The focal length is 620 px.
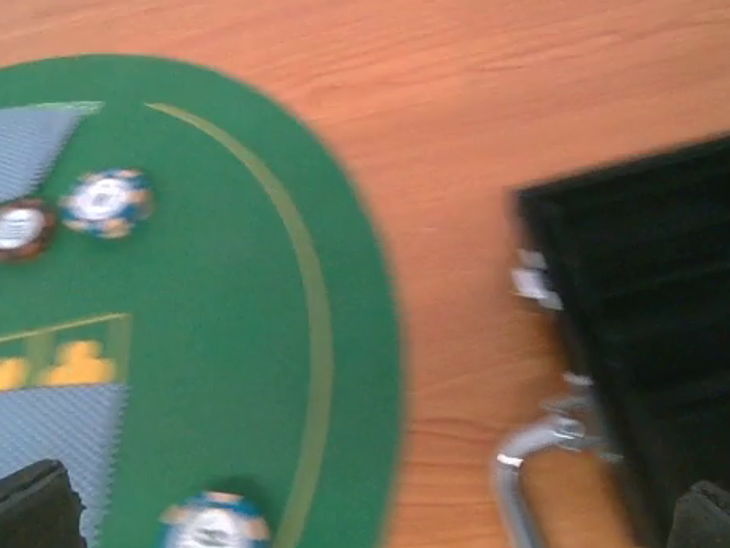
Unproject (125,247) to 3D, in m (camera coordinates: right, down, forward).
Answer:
(-0.127, -0.014, 0.331)

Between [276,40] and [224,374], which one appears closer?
[224,374]

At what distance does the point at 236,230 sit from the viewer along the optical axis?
12.74 inches

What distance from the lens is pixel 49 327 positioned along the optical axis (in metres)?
0.31

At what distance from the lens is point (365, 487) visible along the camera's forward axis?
0.805 feet

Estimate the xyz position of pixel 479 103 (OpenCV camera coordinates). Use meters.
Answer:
(0.062, -0.092, 0.339)

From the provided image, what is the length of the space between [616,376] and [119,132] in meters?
0.31

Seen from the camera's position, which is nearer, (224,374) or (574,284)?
(574,284)

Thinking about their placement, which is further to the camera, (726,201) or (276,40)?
(276,40)

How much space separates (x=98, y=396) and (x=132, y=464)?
3.9 centimetres

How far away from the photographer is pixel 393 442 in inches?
9.94

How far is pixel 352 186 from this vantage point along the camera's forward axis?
0.33 m

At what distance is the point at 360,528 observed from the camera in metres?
0.24

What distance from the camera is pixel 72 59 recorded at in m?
0.42

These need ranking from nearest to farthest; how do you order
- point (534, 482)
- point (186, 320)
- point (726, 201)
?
point (534, 482)
point (726, 201)
point (186, 320)

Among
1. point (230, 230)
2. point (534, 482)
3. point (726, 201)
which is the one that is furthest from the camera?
point (230, 230)

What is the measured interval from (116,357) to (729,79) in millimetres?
338

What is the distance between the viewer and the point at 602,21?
0.35 meters

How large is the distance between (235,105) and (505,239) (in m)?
0.18

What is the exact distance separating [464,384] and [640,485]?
81 millimetres

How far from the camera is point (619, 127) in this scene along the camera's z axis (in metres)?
0.32

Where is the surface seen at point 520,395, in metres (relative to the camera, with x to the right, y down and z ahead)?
(0.064, 0.050, 0.254)

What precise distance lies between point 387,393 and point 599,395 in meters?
0.09
